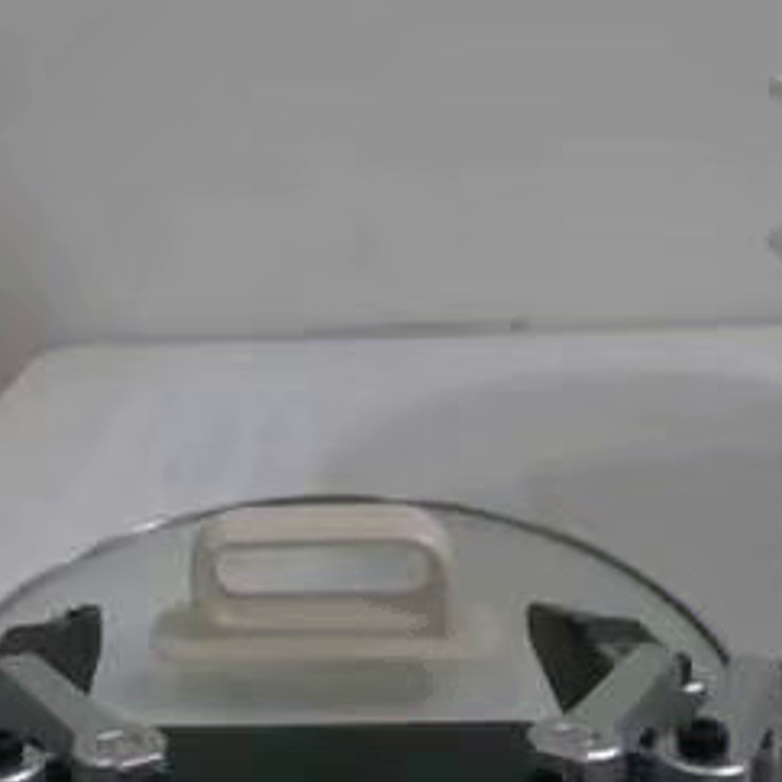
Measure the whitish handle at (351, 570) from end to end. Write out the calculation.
Real size: about 8.6 cm
Endpoints: (192, 570), (447, 570)
Apparent size = 447 - 192 = 255 px
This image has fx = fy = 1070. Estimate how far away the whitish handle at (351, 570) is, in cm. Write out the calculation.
Depth = focal length * real size / apparent size = 1070 * 8.6 / 255 = 36.1 cm
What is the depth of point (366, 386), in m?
0.68
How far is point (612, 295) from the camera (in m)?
0.74
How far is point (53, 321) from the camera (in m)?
0.79
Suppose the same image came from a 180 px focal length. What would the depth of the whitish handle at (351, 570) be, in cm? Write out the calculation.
Depth = focal length * real size / apparent size = 180 * 8.6 / 255 = 6.1 cm
